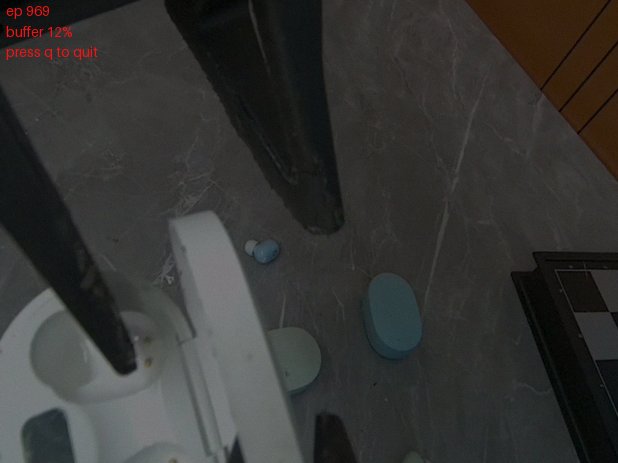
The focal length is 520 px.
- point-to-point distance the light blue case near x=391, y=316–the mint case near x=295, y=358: 8.5 centimeters
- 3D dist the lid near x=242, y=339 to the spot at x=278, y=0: 5.8 centimeters
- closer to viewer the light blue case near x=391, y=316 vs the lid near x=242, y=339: the lid
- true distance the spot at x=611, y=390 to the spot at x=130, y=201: 40.0 centimeters
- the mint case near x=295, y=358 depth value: 37.9 centimeters
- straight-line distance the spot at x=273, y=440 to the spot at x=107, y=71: 49.4 centimeters
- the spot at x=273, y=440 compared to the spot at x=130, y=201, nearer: the spot at x=273, y=440
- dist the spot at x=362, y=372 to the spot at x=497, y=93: 38.8 centimeters
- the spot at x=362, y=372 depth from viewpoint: 41.4 centimeters
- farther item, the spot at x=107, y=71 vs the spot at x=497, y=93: the spot at x=497, y=93
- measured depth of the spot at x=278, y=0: 9.4 centimeters
